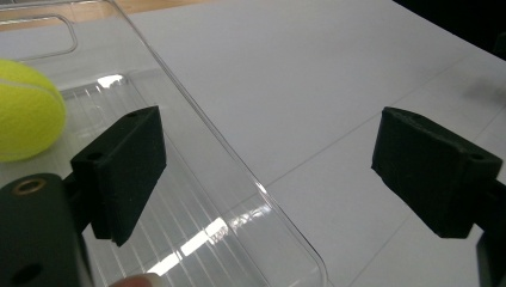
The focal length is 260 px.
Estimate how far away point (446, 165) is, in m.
0.069
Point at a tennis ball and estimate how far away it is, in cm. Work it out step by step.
Position in the image: (32, 104)
Opposite edges: (32, 68), (32, 156)
Size in pixels = 156 − 68 = 88 px
True size ≈ 5.7 cm
Distance from the camera = focal length × true size ÷ size in pixels = 260 × 5.7 ÷ 88 = 16.8 cm
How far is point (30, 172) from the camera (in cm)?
18.0
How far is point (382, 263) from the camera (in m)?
0.192
